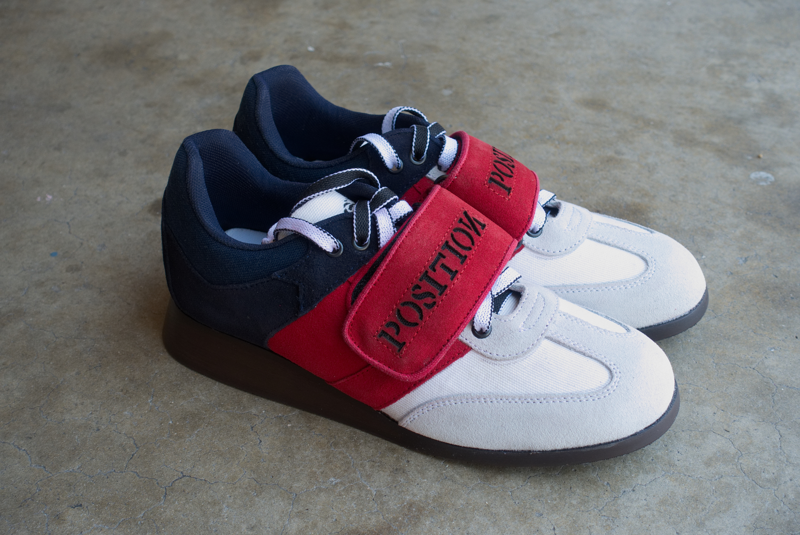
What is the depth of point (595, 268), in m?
0.67
